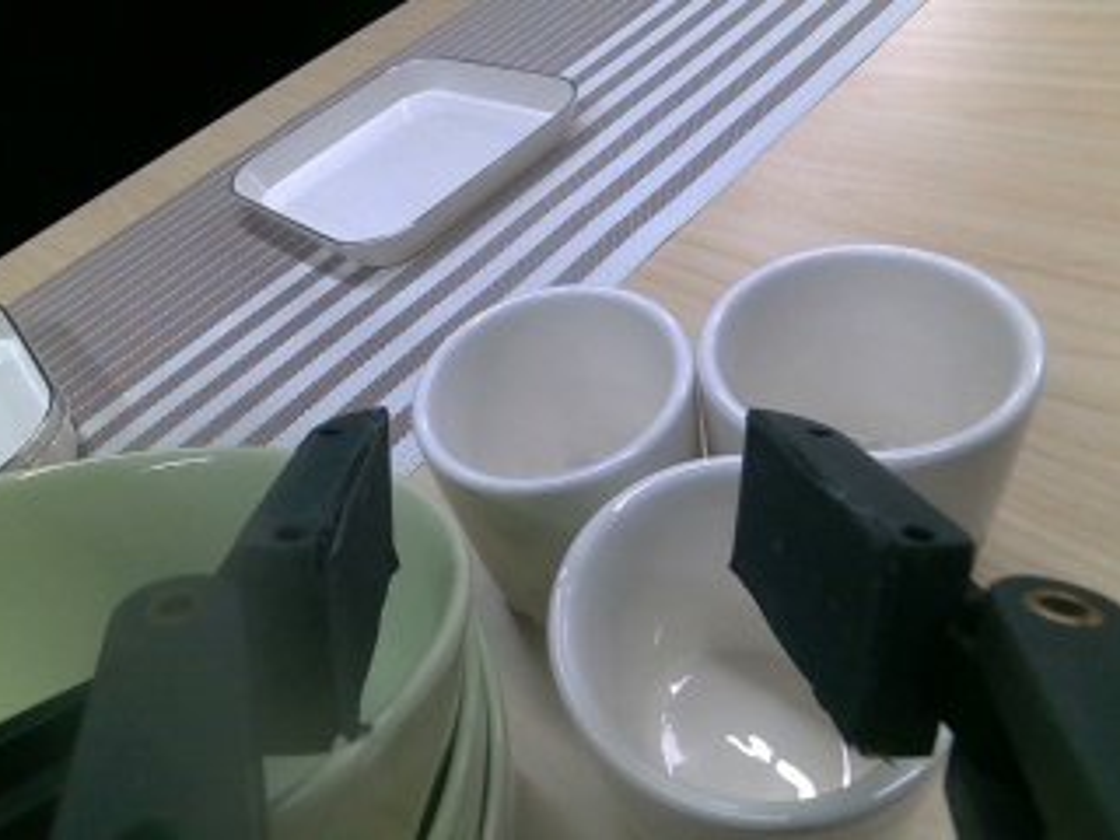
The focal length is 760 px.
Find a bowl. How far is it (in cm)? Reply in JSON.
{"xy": [729, 761], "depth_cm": 16.7}
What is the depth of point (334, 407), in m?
0.287
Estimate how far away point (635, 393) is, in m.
0.197
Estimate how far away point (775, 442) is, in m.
0.094
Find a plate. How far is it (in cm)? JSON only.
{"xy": [400, 155], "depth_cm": 41.1}
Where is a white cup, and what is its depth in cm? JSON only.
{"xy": [873, 341], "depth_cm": 17.9}
